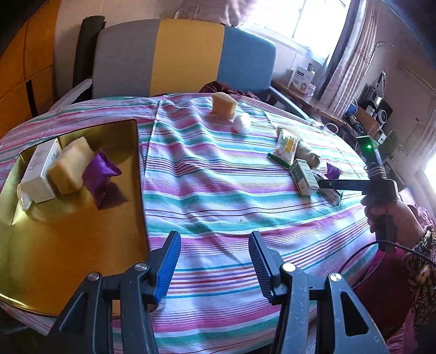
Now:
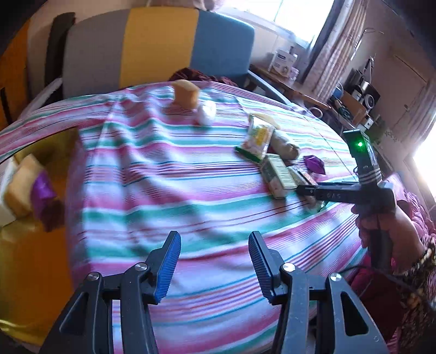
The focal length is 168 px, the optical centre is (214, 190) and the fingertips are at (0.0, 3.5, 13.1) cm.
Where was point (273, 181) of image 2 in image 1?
[300, 181]
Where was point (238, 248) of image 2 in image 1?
[277, 230]
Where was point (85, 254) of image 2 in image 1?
[145, 229]
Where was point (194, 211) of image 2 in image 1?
[242, 199]
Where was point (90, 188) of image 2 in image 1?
[147, 174]
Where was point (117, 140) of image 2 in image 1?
[167, 138]
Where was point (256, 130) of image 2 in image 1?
[285, 140]
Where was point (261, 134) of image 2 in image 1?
[289, 144]
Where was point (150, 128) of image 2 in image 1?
[197, 131]
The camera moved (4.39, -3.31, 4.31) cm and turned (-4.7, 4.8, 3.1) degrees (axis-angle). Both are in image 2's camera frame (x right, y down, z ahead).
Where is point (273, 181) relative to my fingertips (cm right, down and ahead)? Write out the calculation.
Same point in image 1: (300, 181)
Lens distortion: small
With the camera's turn undone = (300, 181) rotated by (4.7, -4.8, -3.1) degrees = (283, 164)
Disparity in y = 164 - 181 = -17 px
Pixels from centre = 164 - 190 = -26 px
Depth = (focal length · move down - pixels from centre · move ahead) / disparity = (168 · (-3.31) - (-26) · 4.31) / (-17) = (-556.08 - (-112.06)) / (-17) = -444.02 / (-17) = 26.1 cm
Right of the camera ≈ 9.5 cm
Down from the camera ≈ -1.5 cm
From the fingertips = (right, down, depth) - fingertips = (9.5, -1.5, 26.1) - (0.0, 3.5, 13.1) = (9.5, -5.0, 13.0) cm
Between the fingers? no
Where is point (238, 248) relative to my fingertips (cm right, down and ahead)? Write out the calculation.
Same point in image 1: (277, 230)
Lens distortion: small
With the camera's turn undone = (277, 230) rotated by (4.7, -4.8, -3.1) degrees = (262, 212)
Disparity in y = 212 - 248 = -36 px
Pixels from centre = 212 - 190 = 22 px
Depth = (focal length · move down - pixels from centre · move ahead) / disparity = (168 · (-3.31) - 22 · 4.31) / (-36) = (-556.08 - 94.82) / (-36) = -650.9 / (-36) = 18.1 cm
Right of the camera ≈ 2.7 cm
Down from the camera ≈ 6.6 cm
From the fingertips = (right, down, depth) - fingertips = (2.7, 6.6, 18.1) - (0.0, 3.5, 13.1) = (2.7, 3.1, 5.0) cm
Between the fingers? no
